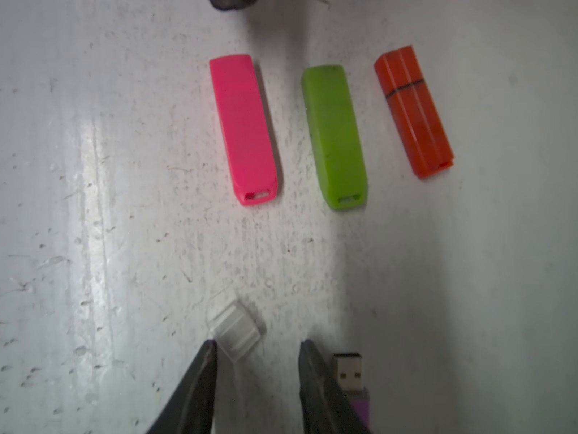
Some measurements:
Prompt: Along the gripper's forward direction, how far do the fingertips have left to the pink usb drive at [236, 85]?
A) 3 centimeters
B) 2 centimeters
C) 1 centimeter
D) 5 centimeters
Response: D)

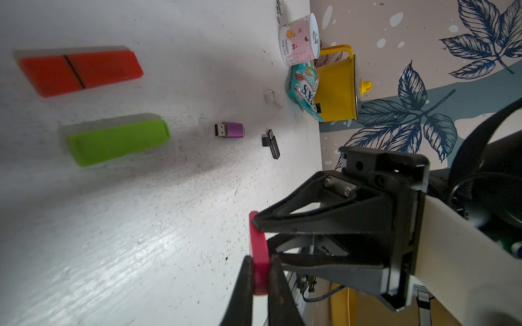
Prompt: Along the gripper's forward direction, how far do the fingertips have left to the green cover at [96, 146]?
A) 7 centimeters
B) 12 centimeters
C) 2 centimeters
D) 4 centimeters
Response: D)

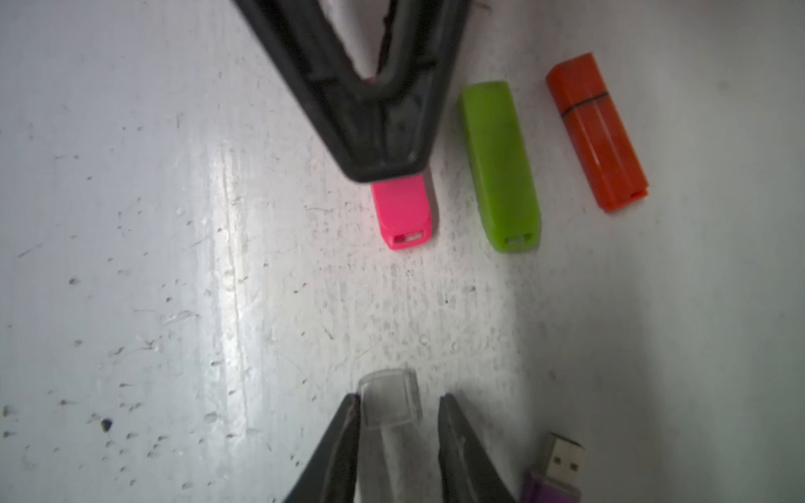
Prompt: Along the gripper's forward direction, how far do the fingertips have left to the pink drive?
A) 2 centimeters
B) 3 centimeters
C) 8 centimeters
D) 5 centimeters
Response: B)

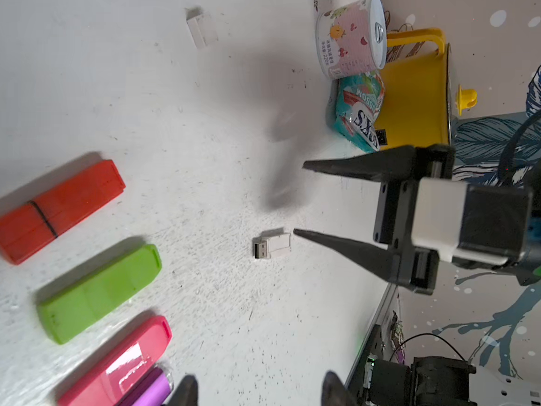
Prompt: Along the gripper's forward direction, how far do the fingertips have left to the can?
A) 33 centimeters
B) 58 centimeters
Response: A)

